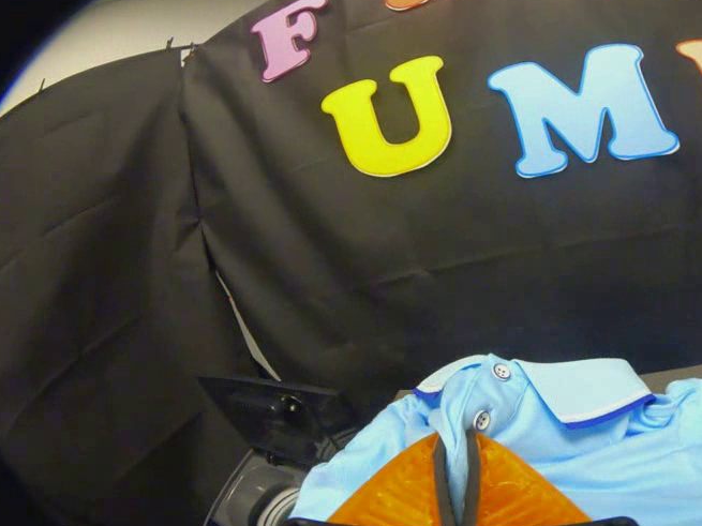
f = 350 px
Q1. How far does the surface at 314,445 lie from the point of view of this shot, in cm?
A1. approx. 44.8 cm

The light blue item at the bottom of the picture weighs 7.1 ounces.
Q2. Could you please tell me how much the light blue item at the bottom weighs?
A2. 7.1 ounces

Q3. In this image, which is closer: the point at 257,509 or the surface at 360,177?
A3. the point at 257,509

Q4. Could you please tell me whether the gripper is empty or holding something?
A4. Holding fabric

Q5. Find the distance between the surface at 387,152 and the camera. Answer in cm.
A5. approx. 83.2 cm

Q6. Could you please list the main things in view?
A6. Colourful letters, black cloth, light blue collared shirt, orange gripper fingers, dark grey object

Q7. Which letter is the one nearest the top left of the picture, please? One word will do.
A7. F

